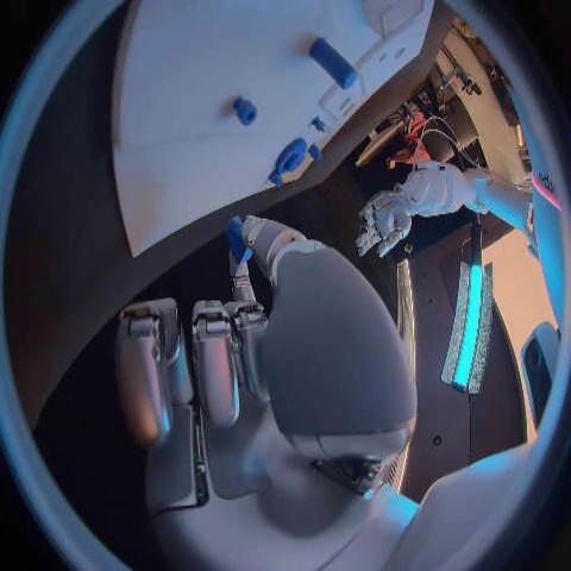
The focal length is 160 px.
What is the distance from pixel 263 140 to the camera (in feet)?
0.516

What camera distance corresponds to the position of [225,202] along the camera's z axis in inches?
8.63

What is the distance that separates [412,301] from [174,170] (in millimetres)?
2311

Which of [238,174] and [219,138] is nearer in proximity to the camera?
[219,138]

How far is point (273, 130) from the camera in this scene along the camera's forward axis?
0.149 m

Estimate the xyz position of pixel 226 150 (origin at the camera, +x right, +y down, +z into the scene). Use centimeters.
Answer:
(-5.3, -10.5, 12.9)

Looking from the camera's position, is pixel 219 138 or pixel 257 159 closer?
pixel 219 138

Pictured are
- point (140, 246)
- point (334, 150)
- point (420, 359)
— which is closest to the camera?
point (140, 246)

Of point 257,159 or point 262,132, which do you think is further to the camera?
point 257,159

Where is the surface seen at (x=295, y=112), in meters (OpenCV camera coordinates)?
(0.016, -0.160, 0.143)

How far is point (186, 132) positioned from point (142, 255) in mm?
136

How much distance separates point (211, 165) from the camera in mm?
131

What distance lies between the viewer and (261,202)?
0.361m

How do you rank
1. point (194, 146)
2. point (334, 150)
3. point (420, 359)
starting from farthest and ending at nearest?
1. point (420, 359)
2. point (334, 150)
3. point (194, 146)

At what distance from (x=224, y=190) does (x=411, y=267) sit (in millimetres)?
2779

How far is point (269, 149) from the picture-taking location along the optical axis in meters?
0.183

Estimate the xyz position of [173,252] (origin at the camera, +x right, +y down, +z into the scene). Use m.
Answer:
(-0.168, -0.041, 0.214)

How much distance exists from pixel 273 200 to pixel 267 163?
205 mm

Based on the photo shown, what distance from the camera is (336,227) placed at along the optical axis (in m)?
1.327

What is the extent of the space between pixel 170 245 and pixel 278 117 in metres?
0.191

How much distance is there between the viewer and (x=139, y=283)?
0.182 meters

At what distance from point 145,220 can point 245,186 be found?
0.151m

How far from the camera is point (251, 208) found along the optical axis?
346 millimetres
